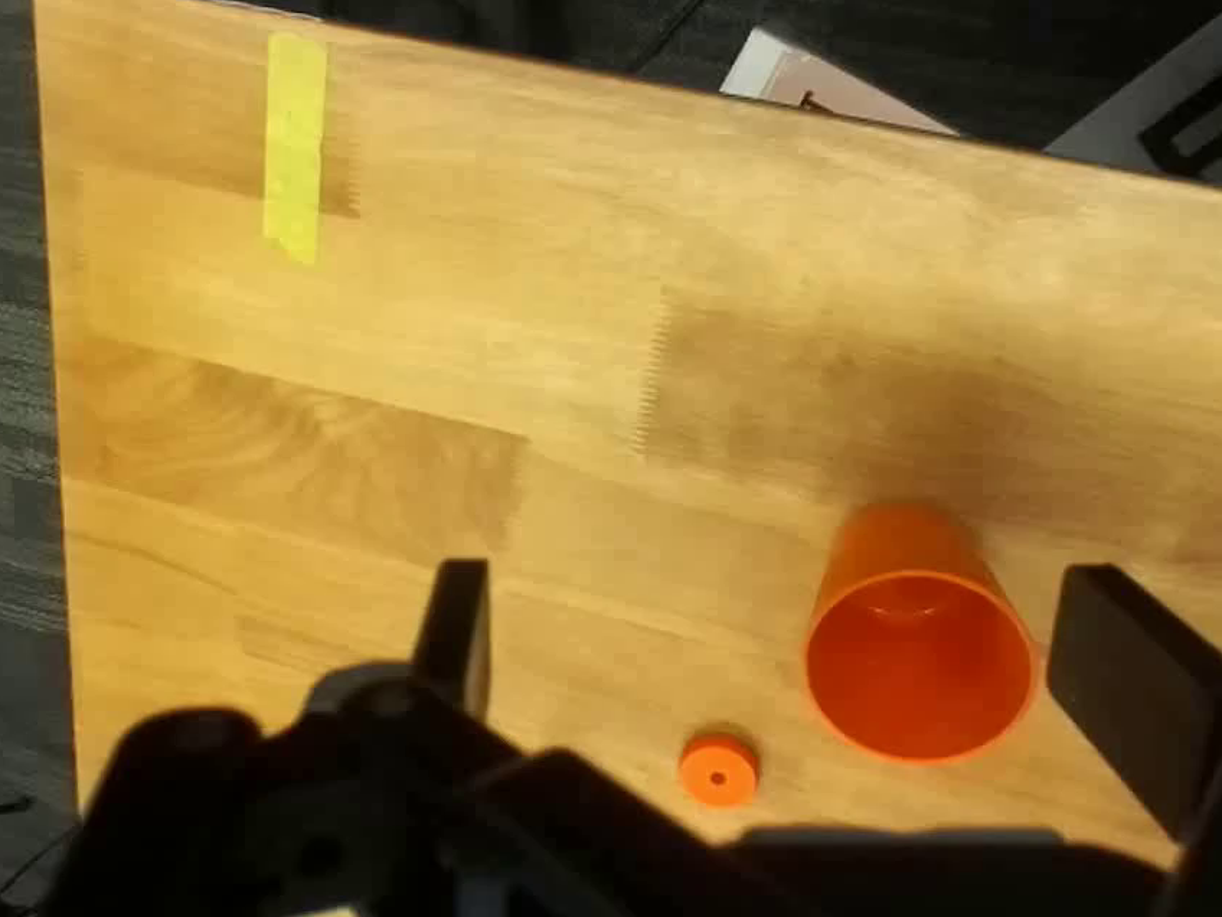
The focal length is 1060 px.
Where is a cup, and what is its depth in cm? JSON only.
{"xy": [917, 643], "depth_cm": 42.9}
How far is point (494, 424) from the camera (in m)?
0.454
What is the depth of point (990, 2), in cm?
100.8
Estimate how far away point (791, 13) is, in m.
1.052
